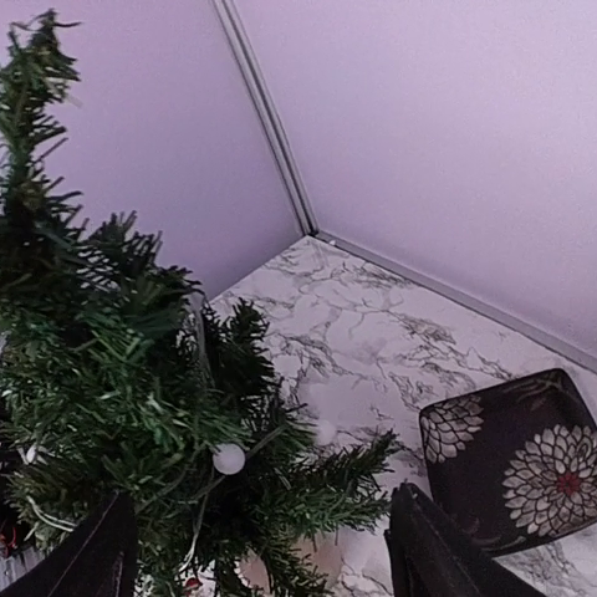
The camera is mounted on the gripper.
Give the horizontal offset in the image from the fingertips to the tree. Report lengths in inches. 2.1 to the left
Are my finger tips less than 30 in off from the black tray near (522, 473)? yep
What advance is still needed to bring the fingertips level with the tree in inches? Just the number. 2.7
